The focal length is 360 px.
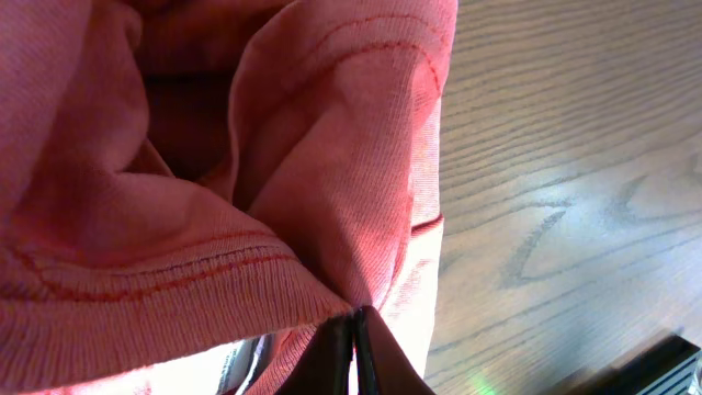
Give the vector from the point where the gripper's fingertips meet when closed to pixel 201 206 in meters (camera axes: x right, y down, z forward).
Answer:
(-0.040, -0.031, 0.000)

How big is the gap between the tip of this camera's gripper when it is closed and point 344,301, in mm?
7

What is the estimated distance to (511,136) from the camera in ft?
0.60

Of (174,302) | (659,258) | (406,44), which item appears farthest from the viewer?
(659,258)

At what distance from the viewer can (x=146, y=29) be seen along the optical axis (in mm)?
109

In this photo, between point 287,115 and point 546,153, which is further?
point 546,153

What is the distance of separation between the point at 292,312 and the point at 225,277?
18 millimetres

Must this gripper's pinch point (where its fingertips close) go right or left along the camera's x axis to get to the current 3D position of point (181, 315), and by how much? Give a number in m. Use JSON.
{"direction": "left", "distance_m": 0.039}

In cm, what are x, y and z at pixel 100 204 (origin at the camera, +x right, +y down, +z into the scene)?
(-6.5, 0.2, 9.0)

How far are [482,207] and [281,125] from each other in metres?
0.12

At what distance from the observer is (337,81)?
0.345 ft

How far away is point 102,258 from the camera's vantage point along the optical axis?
0.287 feet

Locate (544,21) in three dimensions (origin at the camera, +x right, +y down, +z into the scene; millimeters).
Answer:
(90, -83, 167)

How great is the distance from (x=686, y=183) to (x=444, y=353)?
0.23 meters

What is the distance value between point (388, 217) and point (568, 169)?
16.2 centimetres

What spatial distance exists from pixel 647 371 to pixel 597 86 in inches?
11.76

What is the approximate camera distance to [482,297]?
0.22 metres

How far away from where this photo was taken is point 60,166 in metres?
0.09

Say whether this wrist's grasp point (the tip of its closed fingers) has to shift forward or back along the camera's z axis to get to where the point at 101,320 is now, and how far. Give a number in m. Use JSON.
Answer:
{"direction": "back", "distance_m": 0.017}

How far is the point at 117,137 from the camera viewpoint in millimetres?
101

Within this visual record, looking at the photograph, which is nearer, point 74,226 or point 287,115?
point 74,226

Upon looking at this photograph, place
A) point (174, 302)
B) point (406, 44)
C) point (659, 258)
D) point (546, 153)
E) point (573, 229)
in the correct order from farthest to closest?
point (659, 258) > point (573, 229) > point (546, 153) > point (406, 44) > point (174, 302)

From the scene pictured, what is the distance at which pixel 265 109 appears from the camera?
0.12 meters

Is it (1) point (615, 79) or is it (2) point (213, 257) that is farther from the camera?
(1) point (615, 79)

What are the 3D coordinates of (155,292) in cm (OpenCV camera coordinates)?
(-4.6, 2.2, 8.3)

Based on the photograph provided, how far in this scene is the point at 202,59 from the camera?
11.9cm

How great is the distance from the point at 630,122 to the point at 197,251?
252 mm
